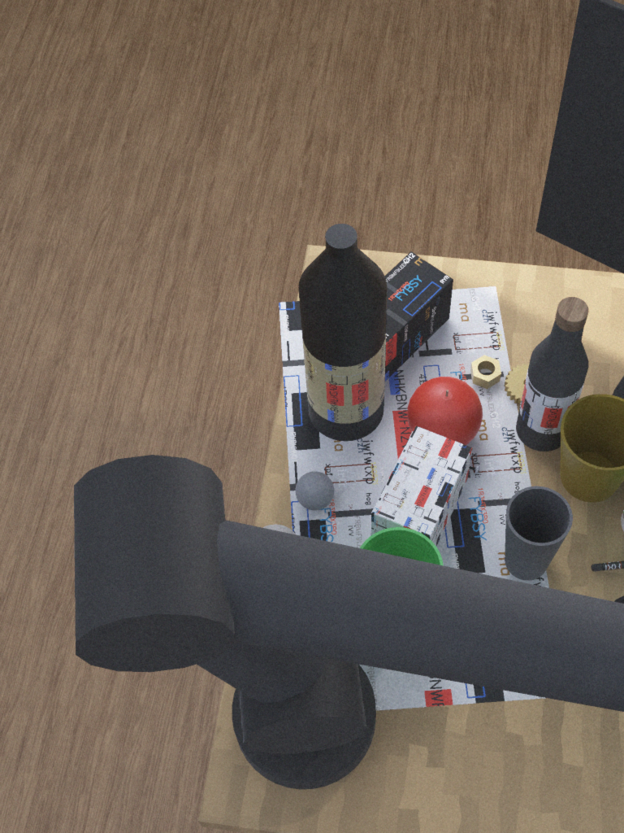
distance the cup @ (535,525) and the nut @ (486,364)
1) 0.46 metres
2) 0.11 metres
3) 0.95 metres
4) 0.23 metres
4

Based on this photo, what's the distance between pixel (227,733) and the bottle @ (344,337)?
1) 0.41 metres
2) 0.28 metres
1

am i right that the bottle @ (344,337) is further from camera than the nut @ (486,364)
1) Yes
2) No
2

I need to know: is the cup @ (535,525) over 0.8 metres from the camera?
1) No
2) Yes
2

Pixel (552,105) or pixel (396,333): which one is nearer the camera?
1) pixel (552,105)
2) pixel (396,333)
2

